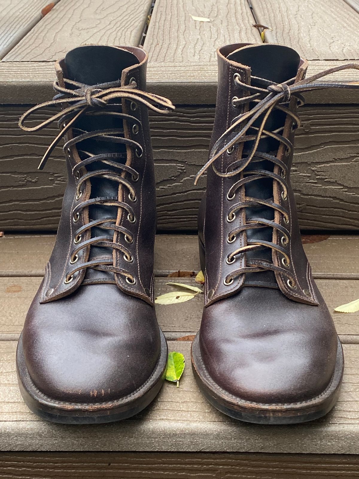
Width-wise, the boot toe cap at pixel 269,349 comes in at 10.2 cm.
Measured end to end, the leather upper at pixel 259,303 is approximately 28.2 cm.
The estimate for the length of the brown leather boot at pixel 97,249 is 29.9 cm.
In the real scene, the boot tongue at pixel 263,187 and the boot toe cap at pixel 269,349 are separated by 13.9 cm, point to point.
